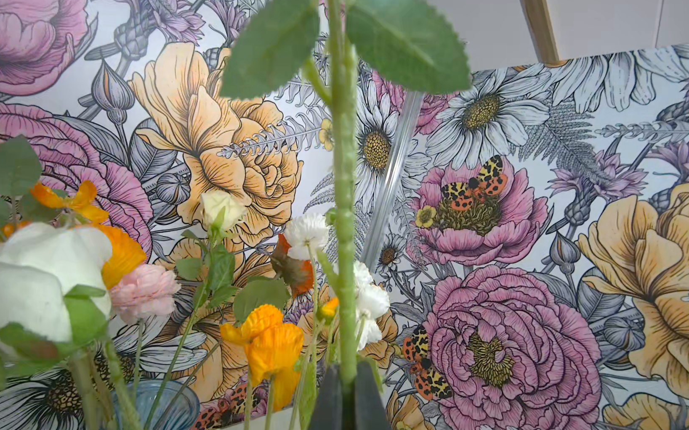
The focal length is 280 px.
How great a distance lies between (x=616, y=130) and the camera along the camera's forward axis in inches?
21.09

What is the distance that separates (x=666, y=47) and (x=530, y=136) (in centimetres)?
24.0

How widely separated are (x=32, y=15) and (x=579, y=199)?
2.931 feet

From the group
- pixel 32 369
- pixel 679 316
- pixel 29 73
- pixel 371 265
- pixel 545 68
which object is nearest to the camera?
pixel 32 369

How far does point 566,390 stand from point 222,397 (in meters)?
0.685

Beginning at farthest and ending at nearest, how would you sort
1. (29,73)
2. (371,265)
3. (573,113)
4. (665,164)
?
(371,265), (573,113), (665,164), (29,73)

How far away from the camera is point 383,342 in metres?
0.780

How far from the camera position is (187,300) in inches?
21.04

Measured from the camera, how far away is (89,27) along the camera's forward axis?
39.3 centimetres

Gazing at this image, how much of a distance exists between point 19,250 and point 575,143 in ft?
2.550

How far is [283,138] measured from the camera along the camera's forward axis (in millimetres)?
618

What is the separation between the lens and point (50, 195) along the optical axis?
0.851ft

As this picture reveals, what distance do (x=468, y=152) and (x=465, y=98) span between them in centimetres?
14.7

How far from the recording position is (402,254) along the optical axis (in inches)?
31.35

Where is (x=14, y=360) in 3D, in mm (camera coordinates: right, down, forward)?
(-144, 60, 124)

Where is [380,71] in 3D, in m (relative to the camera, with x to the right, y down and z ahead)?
(0.009, -0.034, 0.071)

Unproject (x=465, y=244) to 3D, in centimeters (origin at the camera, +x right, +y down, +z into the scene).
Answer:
(29.4, 6.6, 68.4)

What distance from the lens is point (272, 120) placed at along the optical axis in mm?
594

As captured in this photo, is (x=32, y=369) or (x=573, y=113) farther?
(x=573, y=113)

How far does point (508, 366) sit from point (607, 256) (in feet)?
0.887

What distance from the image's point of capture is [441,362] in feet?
2.173

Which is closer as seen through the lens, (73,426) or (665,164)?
(73,426)
